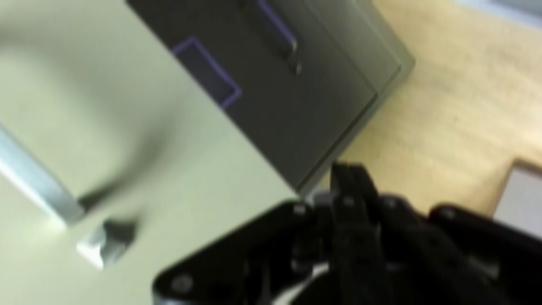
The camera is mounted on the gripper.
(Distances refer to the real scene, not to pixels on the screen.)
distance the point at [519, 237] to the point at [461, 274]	0.037 m
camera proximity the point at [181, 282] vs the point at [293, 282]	the point at [181, 282]
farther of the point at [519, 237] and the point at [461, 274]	the point at [519, 237]
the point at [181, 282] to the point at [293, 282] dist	0.046 m
